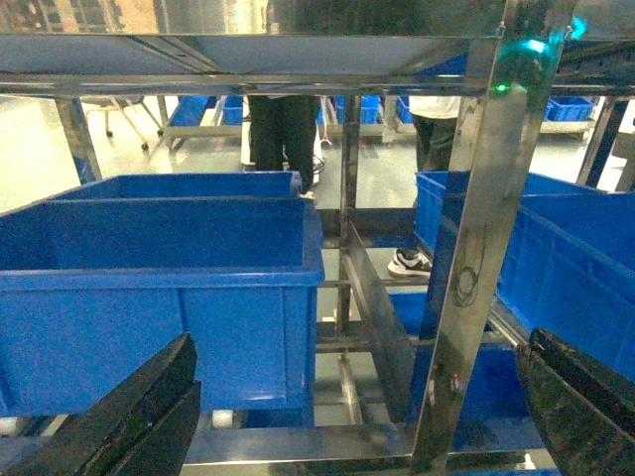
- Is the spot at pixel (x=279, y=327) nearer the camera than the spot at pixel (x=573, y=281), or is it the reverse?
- the spot at pixel (x=279, y=327)
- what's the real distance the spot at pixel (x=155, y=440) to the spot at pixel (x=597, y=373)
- about 8.9 cm
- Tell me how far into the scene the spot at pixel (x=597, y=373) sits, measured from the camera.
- about 8.0 cm
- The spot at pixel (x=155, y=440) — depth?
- about 7.9 cm
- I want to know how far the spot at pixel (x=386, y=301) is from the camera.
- about 61.8 cm
